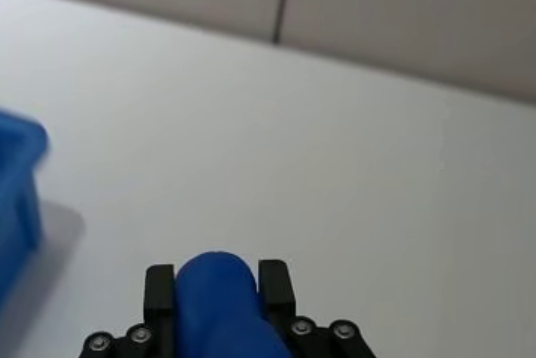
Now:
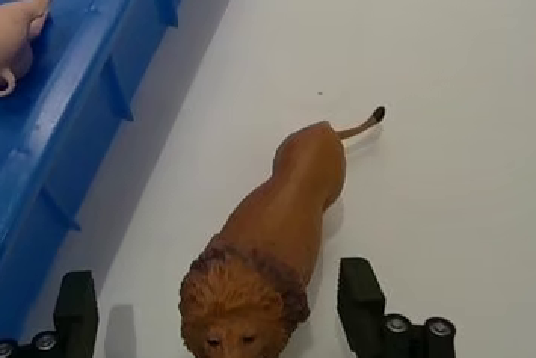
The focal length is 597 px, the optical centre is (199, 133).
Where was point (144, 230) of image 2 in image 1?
out of view
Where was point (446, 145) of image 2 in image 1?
out of view
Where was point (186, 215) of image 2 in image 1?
out of view
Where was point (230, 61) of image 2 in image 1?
[42, 356]
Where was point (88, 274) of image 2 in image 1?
out of view
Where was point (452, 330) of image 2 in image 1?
on the gripper
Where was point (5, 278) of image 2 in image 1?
out of view
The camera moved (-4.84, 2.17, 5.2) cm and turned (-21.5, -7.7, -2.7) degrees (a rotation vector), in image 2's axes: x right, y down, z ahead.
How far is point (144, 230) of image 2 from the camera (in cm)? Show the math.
Same point in image 1: out of view, so can't triangulate
Estimated depth ≈ 21.7 cm
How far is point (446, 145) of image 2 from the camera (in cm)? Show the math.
Same point in image 1: out of view, so can't triangulate
Estimated depth ≈ 23.0 cm
